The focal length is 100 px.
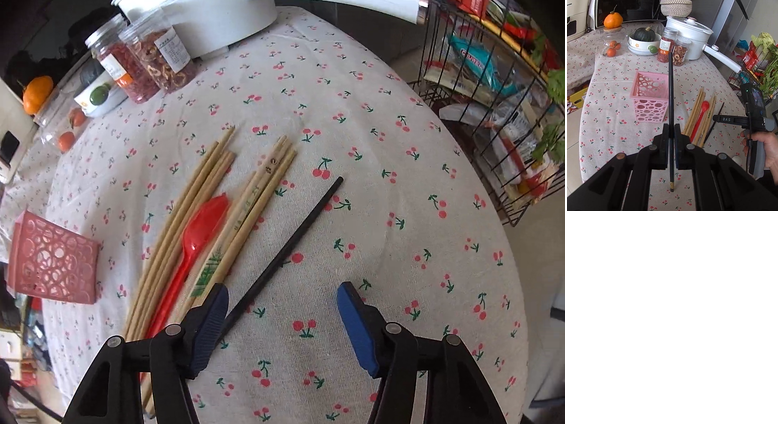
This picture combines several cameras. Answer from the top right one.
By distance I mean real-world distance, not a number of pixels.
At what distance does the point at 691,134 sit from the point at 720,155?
20.3cm

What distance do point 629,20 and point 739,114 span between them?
69.7 cm

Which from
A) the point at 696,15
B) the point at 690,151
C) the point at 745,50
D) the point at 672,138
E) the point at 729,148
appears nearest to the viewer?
the point at 690,151

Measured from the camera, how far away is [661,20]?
1.665 ft

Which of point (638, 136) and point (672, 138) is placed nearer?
point (672, 138)

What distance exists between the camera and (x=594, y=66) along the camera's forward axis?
0.446 meters

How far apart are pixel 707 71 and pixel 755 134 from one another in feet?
1.257

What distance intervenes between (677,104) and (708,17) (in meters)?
0.642

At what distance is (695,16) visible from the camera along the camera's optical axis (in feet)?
1.703

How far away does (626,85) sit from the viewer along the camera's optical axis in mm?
298

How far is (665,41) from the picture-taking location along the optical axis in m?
0.334

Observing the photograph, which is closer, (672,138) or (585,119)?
(672,138)

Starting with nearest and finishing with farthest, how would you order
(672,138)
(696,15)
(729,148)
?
(672,138) < (729,148) < (696,15)

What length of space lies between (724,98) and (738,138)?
17.4cm

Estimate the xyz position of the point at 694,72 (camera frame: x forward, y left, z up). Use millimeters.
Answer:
(430, -95, 144)

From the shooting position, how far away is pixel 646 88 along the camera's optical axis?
0.244 meters

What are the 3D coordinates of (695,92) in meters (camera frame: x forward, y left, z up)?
(0.360, -0.081, 0.046)

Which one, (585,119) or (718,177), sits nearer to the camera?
(718,177)

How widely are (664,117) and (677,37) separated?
0.301 m

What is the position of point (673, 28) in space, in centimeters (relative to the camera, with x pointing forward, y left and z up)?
(32.3, -0.6, 29.8)

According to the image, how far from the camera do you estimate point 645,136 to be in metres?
0.231

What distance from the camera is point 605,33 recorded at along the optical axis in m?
0.274

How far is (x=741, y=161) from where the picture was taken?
23.0 centimetres
